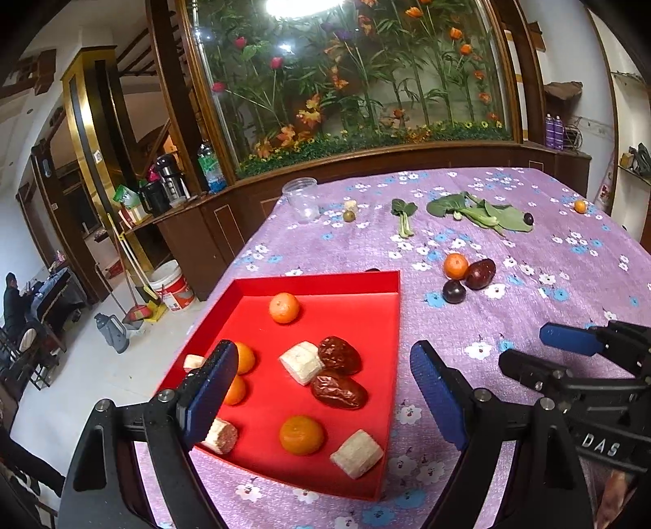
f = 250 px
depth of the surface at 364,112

About 117.3 centimetres

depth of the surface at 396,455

About 14.9 centimetres

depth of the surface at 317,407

About 20.0 centimetres

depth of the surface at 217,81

About 106.7 centimetres

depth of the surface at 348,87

About 107.8 centimetres

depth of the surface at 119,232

About 151.0 centimetres

